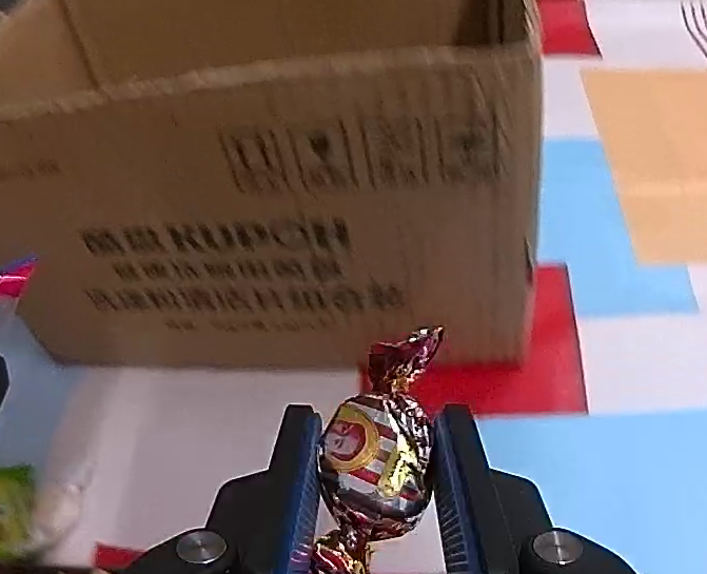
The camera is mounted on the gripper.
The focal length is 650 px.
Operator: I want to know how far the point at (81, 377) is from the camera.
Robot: 30.4 centimeters
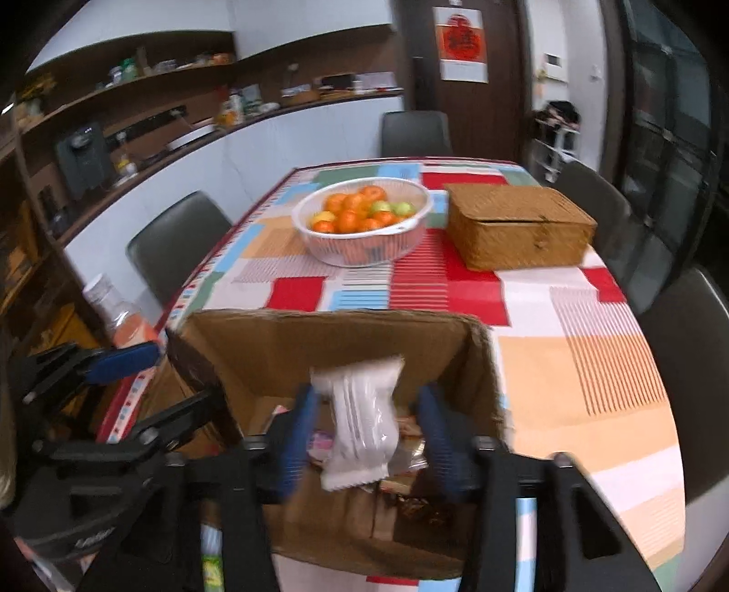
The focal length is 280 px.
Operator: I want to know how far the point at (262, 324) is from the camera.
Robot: 19.9 centimeters
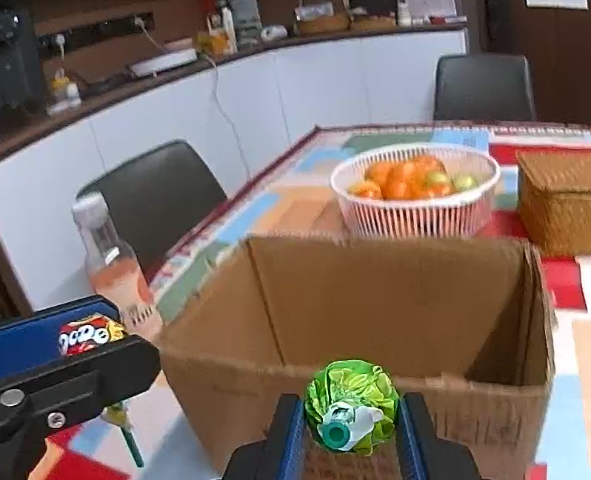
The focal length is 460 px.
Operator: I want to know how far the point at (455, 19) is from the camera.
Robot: 185.9 centimeters
